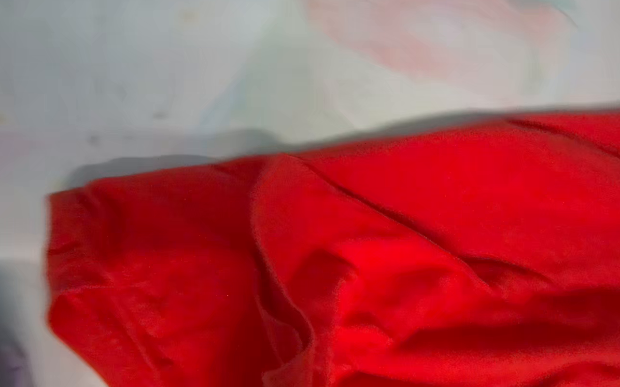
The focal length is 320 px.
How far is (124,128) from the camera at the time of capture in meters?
0.198

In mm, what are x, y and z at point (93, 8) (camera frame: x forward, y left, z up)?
(205, 130, 102)

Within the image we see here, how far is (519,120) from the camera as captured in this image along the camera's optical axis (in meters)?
0.217

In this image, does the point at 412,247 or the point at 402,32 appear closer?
the point at 412,247

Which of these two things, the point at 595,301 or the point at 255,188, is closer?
the point at 255,188

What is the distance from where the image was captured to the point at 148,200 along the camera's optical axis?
18.3 cm

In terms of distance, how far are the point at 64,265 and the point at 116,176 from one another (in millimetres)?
54

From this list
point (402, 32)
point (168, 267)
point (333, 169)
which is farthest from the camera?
point (402, 32)

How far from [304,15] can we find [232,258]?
14.7cm

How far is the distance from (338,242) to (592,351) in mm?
169

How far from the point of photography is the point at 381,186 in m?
0.200

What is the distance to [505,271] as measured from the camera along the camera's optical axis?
0.201 m

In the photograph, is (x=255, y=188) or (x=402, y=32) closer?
(x=255, y=188)

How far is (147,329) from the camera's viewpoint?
17.4 centimetres

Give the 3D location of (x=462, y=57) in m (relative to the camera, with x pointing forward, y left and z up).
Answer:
(0.224, -0.098, 0.080)

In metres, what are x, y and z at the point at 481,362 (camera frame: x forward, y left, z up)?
(0.186, -0.102, -0.095)

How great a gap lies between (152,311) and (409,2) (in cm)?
23.7

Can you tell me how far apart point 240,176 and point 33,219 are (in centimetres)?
12.5

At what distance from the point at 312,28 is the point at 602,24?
0.635ft

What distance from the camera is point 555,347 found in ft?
0.630

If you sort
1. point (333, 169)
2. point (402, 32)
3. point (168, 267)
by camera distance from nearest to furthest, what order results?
1. point (168, 267)
2. point (333, 169)
3. point (402, 32)

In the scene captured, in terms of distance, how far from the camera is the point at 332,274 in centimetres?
18.4

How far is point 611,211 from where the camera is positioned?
0.691 feet
